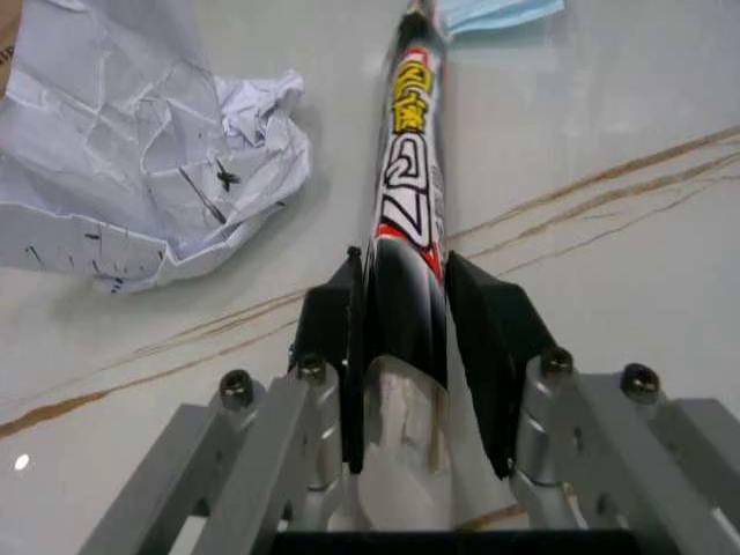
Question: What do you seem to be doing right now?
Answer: Gripping or picking up a wrapper

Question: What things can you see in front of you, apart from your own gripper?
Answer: I can see a long, shiny wrapper, a crumpled sheet of white paper, part of something light blue, and a bit of something brown in the corner.

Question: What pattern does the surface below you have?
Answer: It is pale and glossy with brown, marble-like veins running across it.

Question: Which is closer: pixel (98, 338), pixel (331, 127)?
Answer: Pixel (98, 338)

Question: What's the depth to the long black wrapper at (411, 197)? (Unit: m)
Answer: 0.142 m

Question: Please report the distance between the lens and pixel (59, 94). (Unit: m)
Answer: 0.114 m

